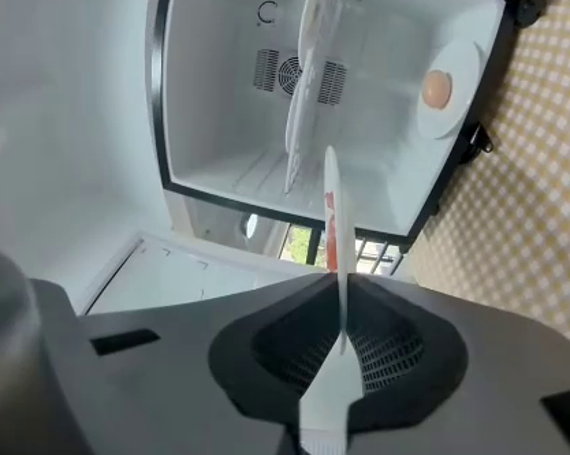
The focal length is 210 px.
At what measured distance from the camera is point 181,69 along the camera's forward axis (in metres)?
0.253

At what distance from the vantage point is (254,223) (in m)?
4.119

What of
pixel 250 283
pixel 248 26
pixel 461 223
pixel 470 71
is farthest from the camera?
pixel 250 283

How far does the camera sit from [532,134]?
10.4cm

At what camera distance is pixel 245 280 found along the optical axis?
160.3 cm

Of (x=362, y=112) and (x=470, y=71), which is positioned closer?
(x=470, y=71)

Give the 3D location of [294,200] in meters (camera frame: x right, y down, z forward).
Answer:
(0.015, -0.045, 0.347)

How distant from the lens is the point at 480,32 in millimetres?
103

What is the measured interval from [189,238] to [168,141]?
1608 millimetres

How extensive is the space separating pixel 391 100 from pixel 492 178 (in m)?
0.272

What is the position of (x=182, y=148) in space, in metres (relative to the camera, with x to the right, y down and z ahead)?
(-0.182, -0.126, 0.340)

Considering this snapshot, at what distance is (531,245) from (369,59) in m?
0.417

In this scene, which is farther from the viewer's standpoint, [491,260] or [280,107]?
[280,107]

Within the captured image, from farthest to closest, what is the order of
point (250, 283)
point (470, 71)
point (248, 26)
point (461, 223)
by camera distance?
point (250, 283) → point (248, 26) → point (461, 223) → point (470, 71)

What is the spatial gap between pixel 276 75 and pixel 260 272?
142.5cm

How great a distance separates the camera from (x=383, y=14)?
0.744ft

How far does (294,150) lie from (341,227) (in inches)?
9.19

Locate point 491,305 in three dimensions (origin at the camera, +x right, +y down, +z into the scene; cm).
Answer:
(23.1, 11.2, 17.0)

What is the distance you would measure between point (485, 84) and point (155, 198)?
207.4 cm

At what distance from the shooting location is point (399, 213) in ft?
1.084

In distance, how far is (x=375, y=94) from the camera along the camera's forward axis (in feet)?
1.119

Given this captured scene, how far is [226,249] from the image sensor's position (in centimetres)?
172.4

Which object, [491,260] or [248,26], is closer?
[491,260]
